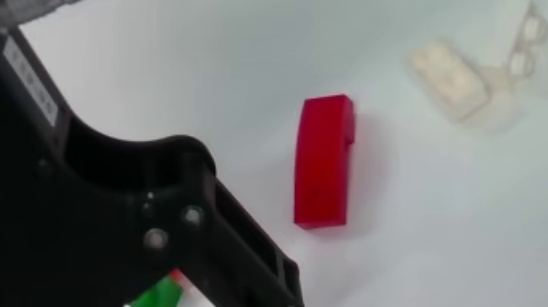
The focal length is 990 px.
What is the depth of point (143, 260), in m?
0.219
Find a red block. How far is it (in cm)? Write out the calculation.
Location: (328, 117)
Opposite edges: (317, 227), (329, 97)
Span in pixels = √((329 − 317)² + (227 − 97)²) = 131 px
True span ≈ 4.5 cm
Depth = focal length × true span ÷ span in pixels = 990 × 4.5 ÷ 131 = 34.0 cm
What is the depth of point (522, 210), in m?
0.309
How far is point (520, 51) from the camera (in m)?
0.340
